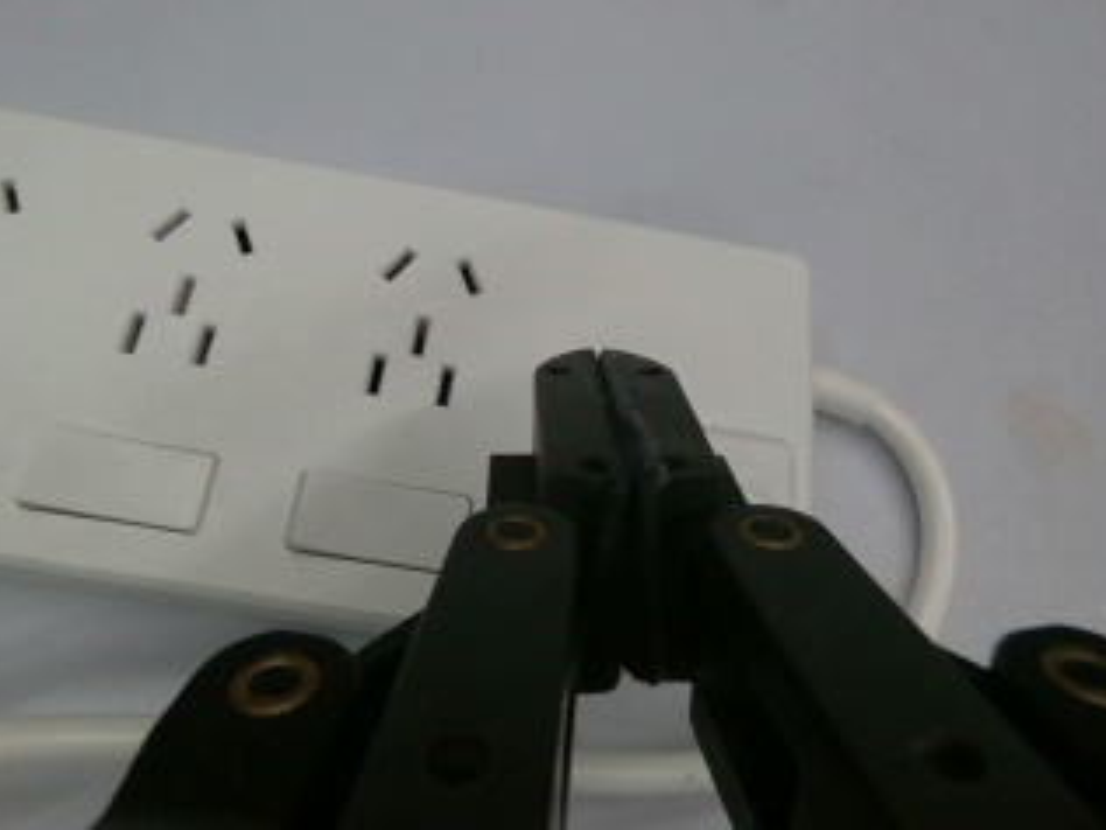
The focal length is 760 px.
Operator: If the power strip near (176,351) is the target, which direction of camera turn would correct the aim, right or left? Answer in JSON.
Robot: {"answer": "left"}
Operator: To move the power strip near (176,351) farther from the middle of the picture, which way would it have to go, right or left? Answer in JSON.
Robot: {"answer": "left"}
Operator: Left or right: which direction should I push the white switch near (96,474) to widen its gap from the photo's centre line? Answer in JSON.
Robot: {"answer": "left"}
